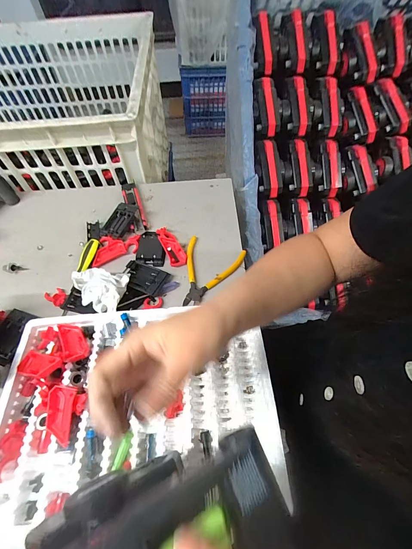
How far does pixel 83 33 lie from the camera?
34.94 inches

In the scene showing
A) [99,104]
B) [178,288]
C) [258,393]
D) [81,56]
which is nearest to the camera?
[258,393]

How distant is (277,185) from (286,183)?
0.088 ft

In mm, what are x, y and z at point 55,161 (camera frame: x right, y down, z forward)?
(-324, -243, 597)

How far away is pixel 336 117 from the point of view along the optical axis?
677 mm

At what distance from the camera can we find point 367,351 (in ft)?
1.086

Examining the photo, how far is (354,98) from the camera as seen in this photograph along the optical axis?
26.74 inches

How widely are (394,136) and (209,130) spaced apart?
4.890 feet

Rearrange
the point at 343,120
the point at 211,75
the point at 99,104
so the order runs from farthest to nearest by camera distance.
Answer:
the point at 211,75 → the point at 99,104 → the point at 343,120

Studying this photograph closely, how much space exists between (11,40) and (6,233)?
2.556 feet

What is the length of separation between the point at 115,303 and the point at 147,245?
147mm

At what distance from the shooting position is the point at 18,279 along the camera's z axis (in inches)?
20.05

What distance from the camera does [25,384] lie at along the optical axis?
38.0cm

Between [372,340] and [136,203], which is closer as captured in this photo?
[372,340]

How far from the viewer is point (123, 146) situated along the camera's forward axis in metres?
0.572

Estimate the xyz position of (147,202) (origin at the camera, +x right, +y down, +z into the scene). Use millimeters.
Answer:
(-128, -157, 607)

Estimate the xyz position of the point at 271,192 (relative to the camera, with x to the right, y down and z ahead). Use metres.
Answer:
(0.164, -0.206, 0.694)

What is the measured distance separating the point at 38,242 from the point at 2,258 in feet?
0.227

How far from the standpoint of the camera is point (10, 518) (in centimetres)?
30.6

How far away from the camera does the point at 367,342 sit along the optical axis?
33.1cm

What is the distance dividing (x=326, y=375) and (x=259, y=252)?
0.326 metres

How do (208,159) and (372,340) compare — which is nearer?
(372,340)
